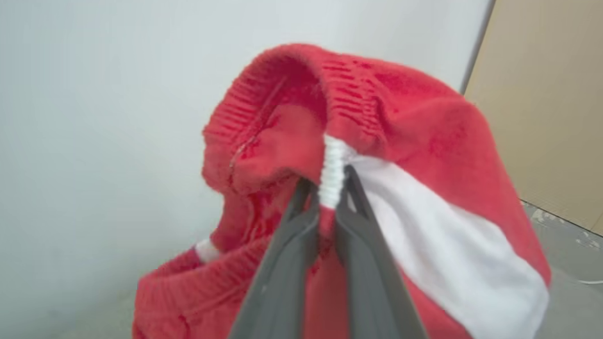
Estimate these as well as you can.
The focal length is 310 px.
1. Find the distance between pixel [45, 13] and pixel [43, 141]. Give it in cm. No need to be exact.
Around 12 centimeters, point to point.
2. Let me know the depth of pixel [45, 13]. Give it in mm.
279 millimeters, roughly.
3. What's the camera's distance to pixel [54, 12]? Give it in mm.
It's 284 millimeters away.
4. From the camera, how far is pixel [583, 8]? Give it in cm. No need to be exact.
70 centimeters or so.
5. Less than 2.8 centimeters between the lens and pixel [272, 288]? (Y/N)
N
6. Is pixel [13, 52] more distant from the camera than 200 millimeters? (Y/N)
Y
